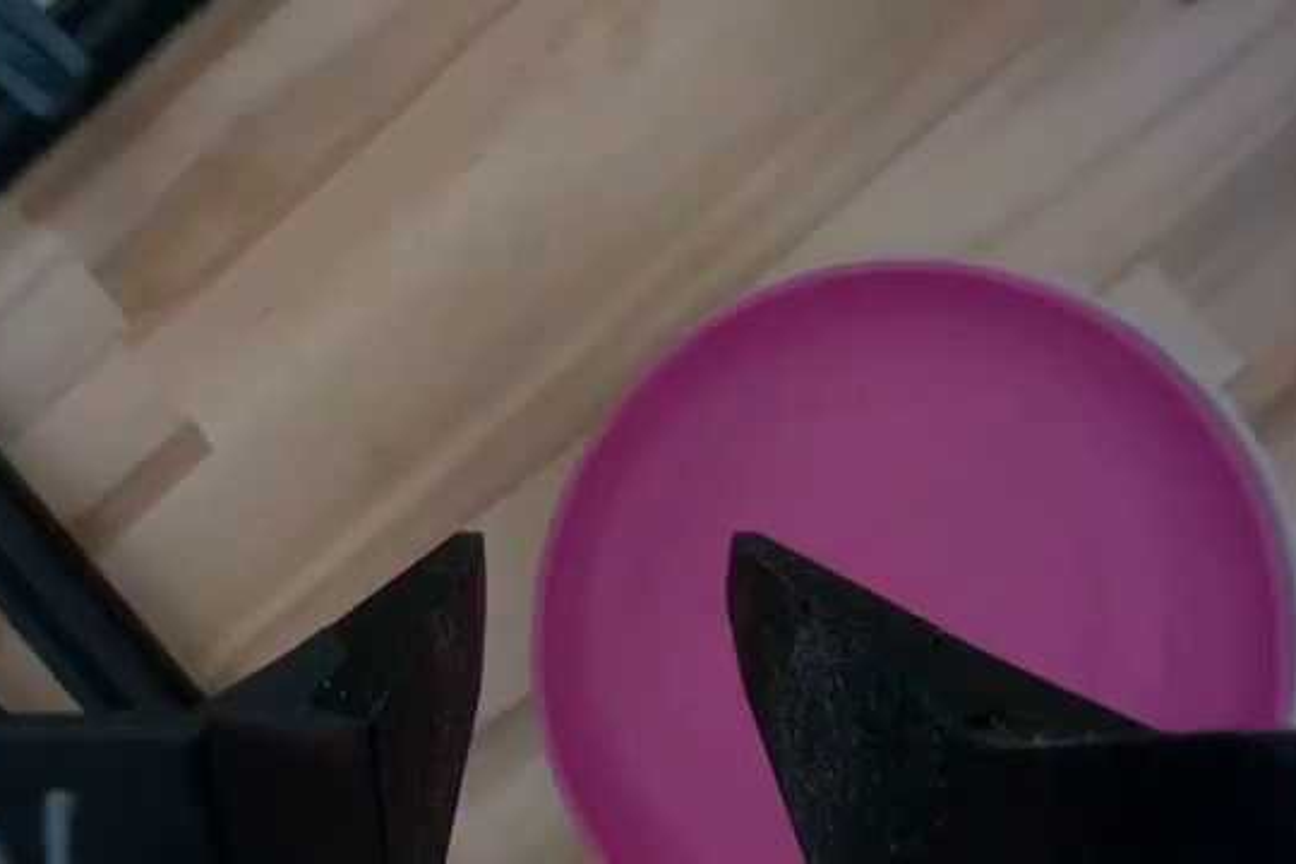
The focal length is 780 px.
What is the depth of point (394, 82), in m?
0.238
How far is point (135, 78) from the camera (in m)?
0.241
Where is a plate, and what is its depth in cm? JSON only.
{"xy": [930, 553], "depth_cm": 22.9}
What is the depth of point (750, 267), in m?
0.235
